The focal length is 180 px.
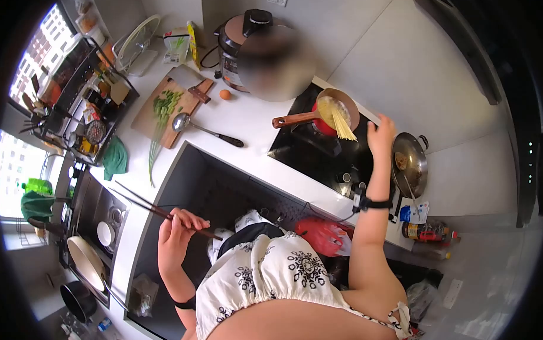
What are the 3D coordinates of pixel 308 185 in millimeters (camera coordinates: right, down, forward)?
(148, 61, 714)

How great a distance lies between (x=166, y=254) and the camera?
0.273 meters

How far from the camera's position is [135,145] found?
60.7cm

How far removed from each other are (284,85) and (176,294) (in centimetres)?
83.9

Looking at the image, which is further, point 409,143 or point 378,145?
point 409,143

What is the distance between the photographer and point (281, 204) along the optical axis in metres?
1.498

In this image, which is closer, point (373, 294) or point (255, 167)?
point (373, 294)

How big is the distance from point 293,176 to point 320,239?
73.2 cm

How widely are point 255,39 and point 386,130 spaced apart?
1.696 feet

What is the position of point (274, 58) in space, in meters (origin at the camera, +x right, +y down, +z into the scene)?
(0.010, -0.420, 0.588)

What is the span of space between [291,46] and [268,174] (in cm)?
50.3

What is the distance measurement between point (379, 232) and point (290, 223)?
3.920 ft

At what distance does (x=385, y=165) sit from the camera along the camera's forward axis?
0.378m

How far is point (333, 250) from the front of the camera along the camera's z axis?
105.6 centimetres

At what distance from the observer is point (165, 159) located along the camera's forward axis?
2.043 ft

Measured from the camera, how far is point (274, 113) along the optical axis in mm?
744

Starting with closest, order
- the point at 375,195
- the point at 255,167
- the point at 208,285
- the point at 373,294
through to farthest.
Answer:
the point at 373,294
the point at 208,285
the point at 375,195
the point at 255,167

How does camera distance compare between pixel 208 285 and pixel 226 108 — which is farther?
pixel 226 108

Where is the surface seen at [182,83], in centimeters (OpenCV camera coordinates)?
(-39.2, -38.3, 66.7)

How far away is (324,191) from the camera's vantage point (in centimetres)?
71.9

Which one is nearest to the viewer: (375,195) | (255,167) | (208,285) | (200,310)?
(200,310)

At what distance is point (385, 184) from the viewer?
14.76 inches

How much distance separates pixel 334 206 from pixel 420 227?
20.41 inches
